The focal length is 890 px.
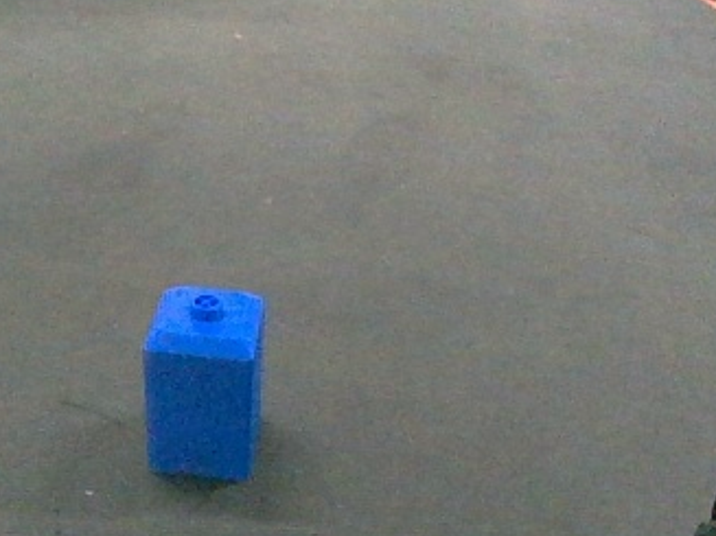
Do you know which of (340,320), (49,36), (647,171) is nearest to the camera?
(340,320)

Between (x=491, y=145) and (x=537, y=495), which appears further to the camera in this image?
(x=491, y=145)

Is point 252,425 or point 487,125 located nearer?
point 252,425

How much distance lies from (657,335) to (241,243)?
0.26 meters

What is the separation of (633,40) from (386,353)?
2.464 ft

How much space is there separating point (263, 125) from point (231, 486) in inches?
17.07

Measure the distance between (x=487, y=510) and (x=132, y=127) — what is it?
47.4 centimetres

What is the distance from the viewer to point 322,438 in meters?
0.41

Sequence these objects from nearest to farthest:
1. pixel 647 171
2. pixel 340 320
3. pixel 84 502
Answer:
pixel 84 502 → pixel 340 320 → pixel 647 171

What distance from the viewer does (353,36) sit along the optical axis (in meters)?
1.01

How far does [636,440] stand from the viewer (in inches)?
17.15

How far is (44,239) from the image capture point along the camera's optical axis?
551 mm

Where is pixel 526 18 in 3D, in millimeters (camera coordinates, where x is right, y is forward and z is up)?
(209, 1133, 315)

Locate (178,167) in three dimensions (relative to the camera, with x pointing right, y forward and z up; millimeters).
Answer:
(-138, 666, 77)

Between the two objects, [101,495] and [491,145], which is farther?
[491,145]

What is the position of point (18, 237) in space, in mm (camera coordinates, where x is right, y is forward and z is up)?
(-220, 551, 20)

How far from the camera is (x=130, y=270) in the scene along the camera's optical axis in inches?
20.78

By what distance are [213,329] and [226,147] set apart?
0.38m

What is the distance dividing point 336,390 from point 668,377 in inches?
7.09

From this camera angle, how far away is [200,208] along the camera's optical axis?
0.61m

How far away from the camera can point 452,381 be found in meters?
0.46

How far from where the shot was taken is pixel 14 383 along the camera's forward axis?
0.42 meters

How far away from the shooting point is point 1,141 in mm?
680
